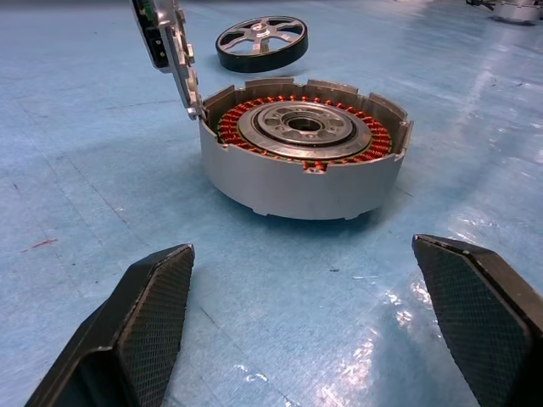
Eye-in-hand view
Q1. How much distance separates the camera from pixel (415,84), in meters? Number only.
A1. 0.295

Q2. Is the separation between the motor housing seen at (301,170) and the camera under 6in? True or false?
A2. true

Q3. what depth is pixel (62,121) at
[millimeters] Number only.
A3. 179

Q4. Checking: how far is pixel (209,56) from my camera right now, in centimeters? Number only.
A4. 31.8

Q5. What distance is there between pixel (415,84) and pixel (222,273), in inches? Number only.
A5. 10.4

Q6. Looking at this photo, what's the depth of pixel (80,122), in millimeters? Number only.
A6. 181

